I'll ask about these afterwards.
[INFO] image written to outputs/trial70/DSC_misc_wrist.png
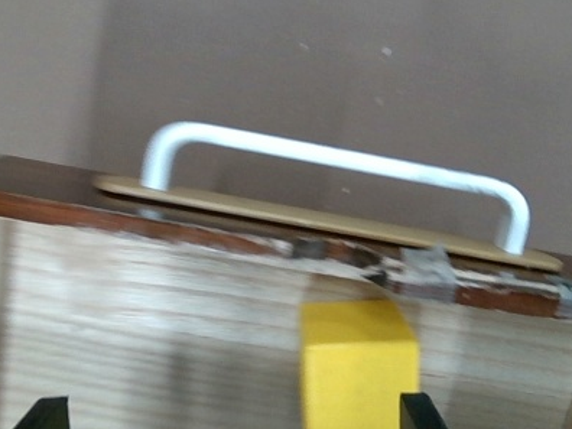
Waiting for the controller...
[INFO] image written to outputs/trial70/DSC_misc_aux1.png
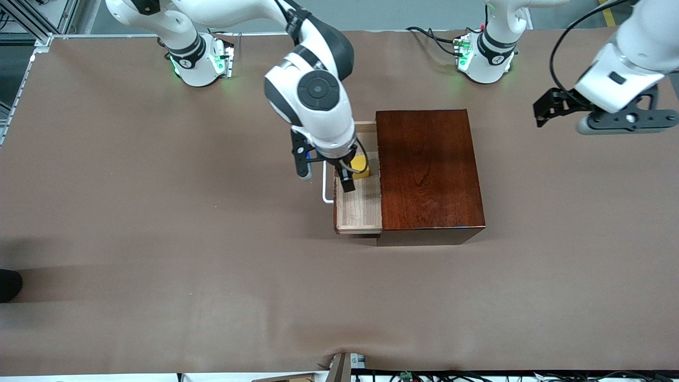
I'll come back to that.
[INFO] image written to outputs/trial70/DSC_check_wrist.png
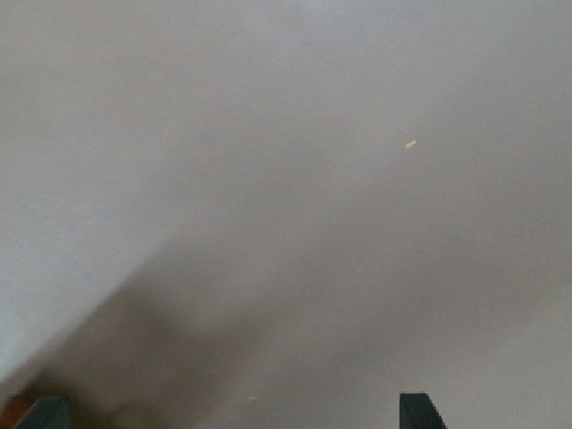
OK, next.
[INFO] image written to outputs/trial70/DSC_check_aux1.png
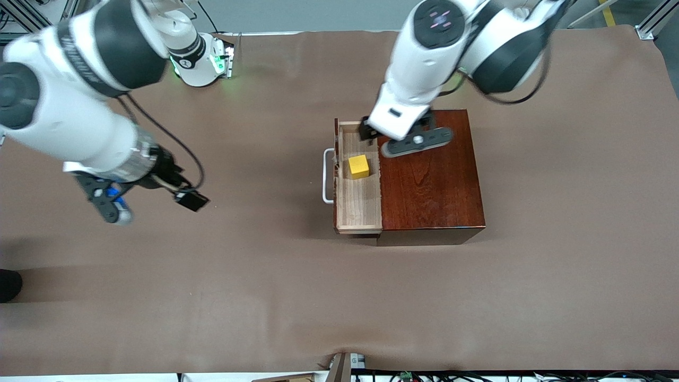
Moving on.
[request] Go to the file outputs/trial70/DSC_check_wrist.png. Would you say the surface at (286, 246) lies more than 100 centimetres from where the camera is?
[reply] no
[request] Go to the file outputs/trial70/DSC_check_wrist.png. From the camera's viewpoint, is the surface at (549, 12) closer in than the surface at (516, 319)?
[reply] yes
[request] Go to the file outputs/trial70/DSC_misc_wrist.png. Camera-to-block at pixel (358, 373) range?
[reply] Measured from the camera, the block at pixel (358, 373) is 23 centimetres away.
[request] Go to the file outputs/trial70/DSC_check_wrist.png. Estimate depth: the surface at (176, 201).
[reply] The surface at (176, 201) is at a depth of 55 centimetres.
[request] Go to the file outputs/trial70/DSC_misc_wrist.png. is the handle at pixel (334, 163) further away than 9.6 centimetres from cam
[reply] yes
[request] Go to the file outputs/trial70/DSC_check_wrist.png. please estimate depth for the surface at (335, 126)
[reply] The photo places the surface at (335, 126) at a depth of 53 centimetres.
